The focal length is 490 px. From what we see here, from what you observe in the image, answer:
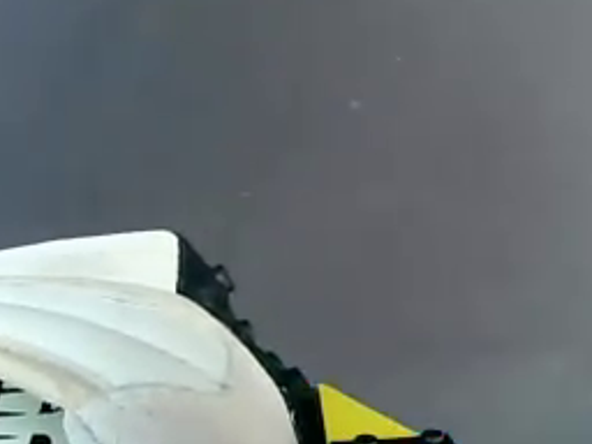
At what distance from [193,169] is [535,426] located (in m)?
0.30

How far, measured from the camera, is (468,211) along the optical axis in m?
0.30

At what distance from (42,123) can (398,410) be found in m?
0.29

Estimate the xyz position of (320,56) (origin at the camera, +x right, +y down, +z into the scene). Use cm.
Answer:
(1.6, -10.4, 29.6)

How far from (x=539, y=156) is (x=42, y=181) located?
1.084 ft

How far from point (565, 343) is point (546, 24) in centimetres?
23.7

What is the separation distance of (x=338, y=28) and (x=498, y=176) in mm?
143

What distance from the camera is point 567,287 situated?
1.013 ft

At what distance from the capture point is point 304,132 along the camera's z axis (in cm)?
29.3

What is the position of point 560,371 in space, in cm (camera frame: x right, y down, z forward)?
(19.2, 11.0, 30.7)

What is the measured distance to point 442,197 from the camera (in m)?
0.30

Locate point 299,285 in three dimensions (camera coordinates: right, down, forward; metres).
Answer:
(0.002, 0.038, 0.290)

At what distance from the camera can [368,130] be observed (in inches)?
11.70

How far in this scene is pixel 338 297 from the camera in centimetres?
29.2

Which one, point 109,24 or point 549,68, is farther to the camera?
point 549,68

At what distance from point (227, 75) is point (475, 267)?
7.82 inches

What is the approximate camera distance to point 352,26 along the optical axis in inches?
11.75

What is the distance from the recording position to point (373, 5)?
300 mm

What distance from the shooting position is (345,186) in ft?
0.97
